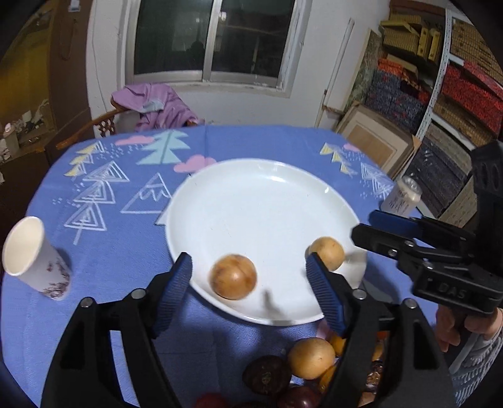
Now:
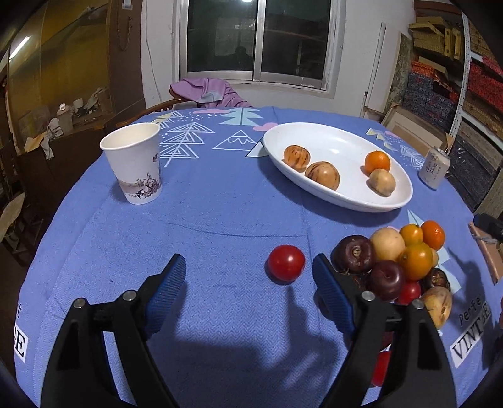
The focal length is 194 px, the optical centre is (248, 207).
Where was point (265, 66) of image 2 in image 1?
[217, 64]
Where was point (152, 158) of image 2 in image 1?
[47, 270]
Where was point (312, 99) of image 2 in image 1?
[266, 100]
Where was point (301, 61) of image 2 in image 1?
[258, 57]
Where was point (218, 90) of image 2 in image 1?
[160, 97]
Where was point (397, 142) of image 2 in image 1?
[358, 159]
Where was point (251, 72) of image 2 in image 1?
[201, 72]
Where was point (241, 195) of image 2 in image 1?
hidden
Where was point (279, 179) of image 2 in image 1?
hidden
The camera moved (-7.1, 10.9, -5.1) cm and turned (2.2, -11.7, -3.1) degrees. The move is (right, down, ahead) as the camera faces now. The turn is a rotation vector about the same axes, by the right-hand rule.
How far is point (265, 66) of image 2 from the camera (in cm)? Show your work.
Same point in image 1: (217, 64)
Lens distortion: too large to triangulate
Estimated depth: about 112.3 cm
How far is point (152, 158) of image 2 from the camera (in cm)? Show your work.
Same point in image 1: (47, 270)
Lens distortion: too large to triangulate
Estimated depth: about 18.8 cm
